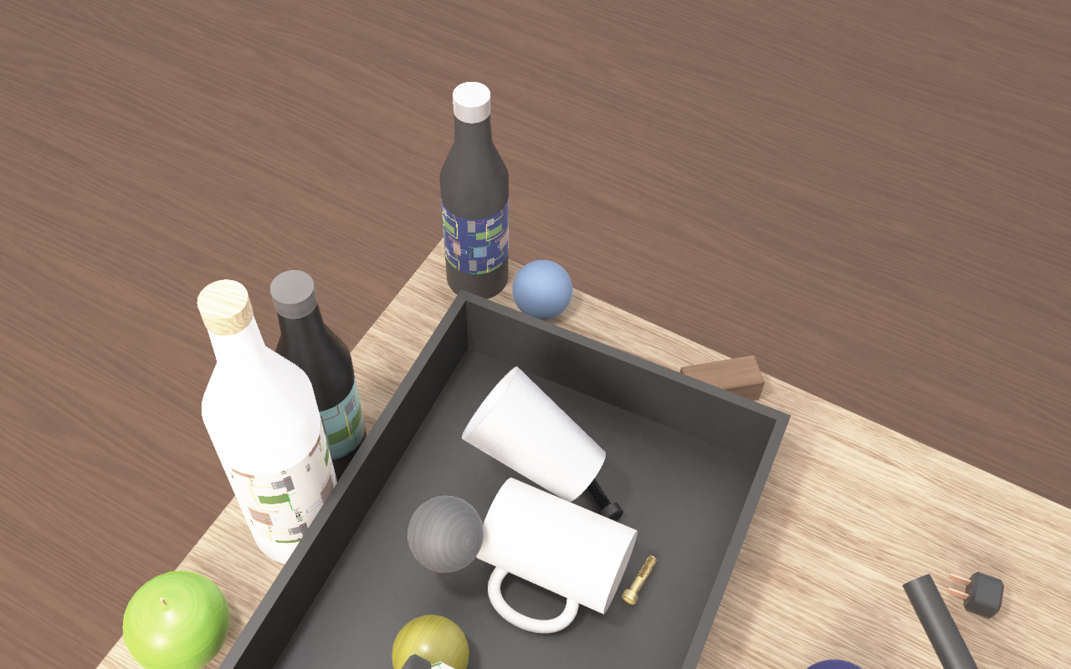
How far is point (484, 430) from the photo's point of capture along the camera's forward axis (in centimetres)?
81.9

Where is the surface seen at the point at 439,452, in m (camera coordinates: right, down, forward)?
(-0.083, 0.102, 0.935)

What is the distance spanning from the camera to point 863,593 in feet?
2.86

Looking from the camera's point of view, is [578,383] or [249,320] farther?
[578,383]

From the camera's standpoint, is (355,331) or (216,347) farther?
(355,331)

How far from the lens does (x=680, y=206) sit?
2.38 meters

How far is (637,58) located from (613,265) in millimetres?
666

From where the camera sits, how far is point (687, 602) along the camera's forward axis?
861mm

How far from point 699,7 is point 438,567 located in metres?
2.29

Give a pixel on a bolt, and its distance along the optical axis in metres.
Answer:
(639,581), 0.860 metres

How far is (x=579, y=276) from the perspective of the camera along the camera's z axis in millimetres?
2259

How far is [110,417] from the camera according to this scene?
2.03 meters

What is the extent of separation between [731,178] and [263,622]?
186.4cm

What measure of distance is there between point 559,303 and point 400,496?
0.23m

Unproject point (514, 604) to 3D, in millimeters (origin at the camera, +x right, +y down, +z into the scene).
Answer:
(-17, 213, 857)

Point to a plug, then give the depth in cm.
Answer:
(980, 594), 84.7 cm

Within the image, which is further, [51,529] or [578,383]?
[51,529]

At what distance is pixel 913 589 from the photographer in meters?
0.80

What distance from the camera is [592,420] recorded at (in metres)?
0.96
